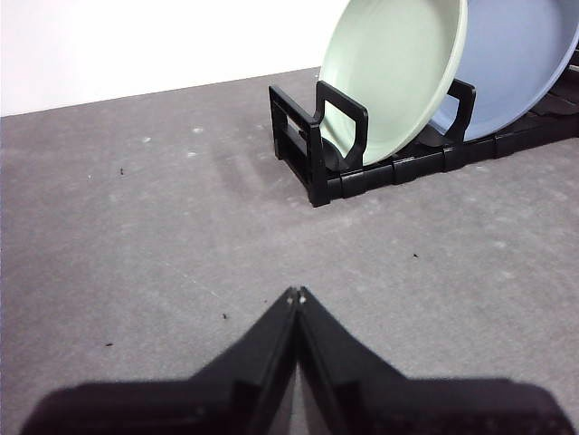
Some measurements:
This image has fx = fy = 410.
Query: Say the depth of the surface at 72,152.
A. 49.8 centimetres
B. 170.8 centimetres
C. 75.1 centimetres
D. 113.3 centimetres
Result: A
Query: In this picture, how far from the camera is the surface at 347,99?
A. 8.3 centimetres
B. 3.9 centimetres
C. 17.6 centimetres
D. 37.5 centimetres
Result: D
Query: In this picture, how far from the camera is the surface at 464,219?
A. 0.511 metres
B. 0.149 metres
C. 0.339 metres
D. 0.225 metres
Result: C
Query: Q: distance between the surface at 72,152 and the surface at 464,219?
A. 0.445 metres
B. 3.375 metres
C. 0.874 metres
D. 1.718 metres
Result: A
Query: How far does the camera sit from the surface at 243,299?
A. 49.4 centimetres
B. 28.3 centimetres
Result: B
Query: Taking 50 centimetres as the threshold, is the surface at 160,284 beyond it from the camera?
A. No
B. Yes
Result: A
